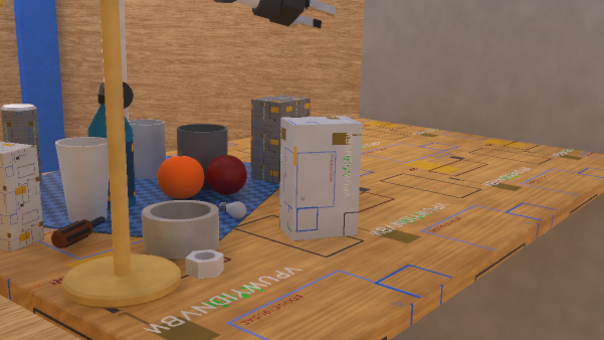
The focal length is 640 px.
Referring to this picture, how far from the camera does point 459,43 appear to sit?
1724 mm

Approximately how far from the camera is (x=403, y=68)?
1851 millimetres

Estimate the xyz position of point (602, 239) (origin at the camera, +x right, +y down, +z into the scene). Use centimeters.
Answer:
(75.3, 17.5, 155.7)

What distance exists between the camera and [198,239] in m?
0.801

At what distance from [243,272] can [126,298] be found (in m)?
0.149

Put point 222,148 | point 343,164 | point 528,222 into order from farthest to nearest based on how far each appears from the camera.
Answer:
point 222,148, point 528,222, point 343,164

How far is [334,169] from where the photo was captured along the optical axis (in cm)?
86.9

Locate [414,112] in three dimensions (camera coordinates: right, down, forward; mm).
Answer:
(328, -168, 1850)

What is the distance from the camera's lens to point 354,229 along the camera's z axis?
2.952 feet

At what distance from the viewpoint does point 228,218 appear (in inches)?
37.71

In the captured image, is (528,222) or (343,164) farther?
(528,222)

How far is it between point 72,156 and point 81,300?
27.7 centimetres

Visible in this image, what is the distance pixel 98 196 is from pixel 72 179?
0.042m

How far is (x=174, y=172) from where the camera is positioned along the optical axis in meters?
1.019

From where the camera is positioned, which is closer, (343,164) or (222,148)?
(343,164)

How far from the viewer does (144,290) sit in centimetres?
68.1

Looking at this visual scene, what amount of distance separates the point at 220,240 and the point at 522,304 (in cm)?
114.8

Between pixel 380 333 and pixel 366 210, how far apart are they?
0.393 metres

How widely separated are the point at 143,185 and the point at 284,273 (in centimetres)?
45.4

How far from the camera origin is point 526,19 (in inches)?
62.83

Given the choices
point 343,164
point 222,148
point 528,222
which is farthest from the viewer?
point 222,148

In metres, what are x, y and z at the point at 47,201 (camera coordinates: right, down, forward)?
(-0.393, 0.049, 1.025)

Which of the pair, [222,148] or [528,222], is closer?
[528,222]
